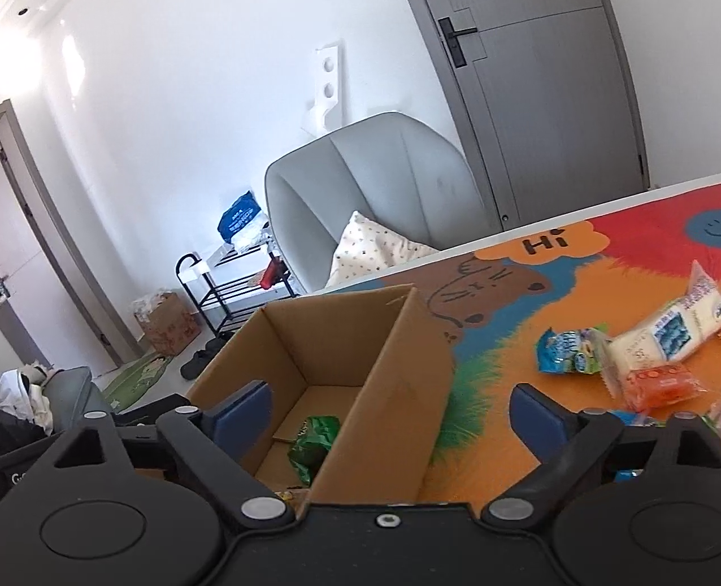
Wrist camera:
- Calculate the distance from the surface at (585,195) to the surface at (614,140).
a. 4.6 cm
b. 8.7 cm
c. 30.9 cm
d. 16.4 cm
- c
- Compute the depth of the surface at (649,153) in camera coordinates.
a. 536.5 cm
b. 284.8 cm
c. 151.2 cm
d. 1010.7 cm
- c
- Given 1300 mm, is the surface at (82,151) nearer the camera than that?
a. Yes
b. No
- b
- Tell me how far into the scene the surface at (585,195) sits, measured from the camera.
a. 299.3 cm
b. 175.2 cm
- b
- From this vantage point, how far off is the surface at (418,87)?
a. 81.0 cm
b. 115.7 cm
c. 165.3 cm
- c
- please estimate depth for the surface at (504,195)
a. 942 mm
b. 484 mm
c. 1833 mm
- c
